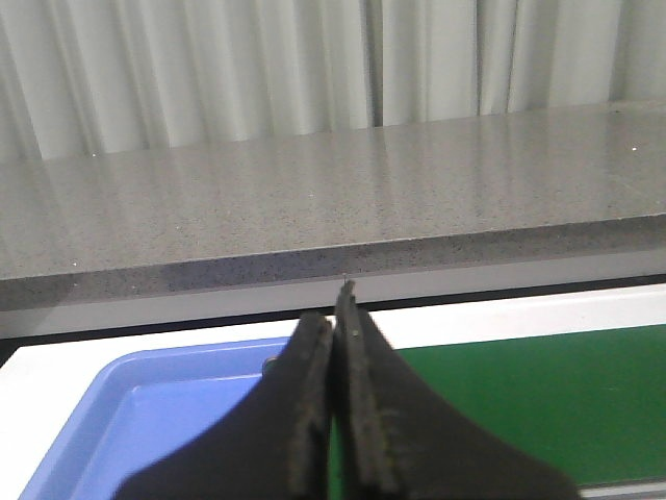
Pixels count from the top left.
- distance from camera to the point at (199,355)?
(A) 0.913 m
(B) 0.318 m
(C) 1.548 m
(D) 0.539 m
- D
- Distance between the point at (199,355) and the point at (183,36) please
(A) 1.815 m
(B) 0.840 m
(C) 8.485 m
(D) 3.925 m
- B
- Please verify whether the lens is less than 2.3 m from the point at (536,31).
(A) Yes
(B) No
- A
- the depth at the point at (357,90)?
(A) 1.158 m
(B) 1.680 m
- A
